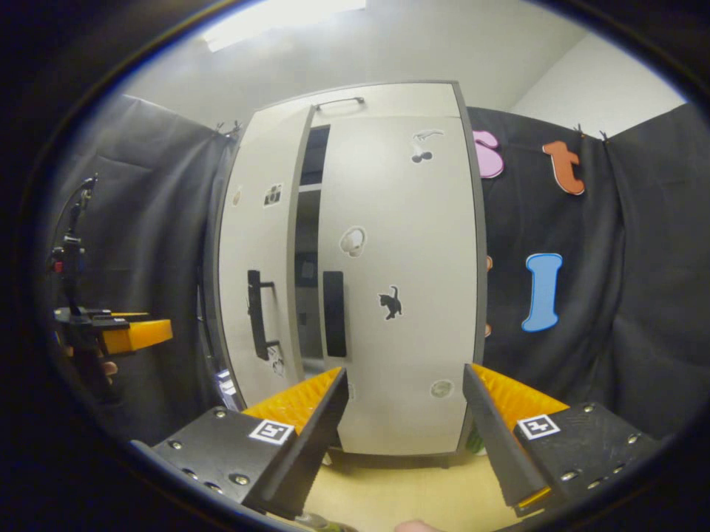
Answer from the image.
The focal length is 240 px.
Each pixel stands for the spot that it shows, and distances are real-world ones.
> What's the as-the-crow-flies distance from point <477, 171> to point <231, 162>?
50.8 cm
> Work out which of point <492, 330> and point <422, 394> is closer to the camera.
point <422, 394>
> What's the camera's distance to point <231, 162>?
43.8 cm
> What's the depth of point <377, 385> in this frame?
36.7 cm
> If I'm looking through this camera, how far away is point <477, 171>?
34.1 cm
